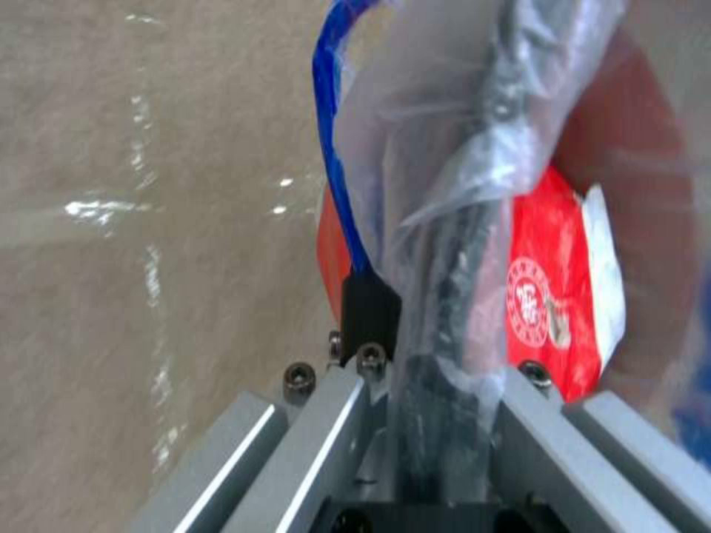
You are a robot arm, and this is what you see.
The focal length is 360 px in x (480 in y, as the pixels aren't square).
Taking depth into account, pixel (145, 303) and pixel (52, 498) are 0.164m apart.
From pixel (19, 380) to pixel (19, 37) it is 0.281m.
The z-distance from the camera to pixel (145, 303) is 0.402m.
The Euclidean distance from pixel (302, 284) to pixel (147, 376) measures 0.188m.
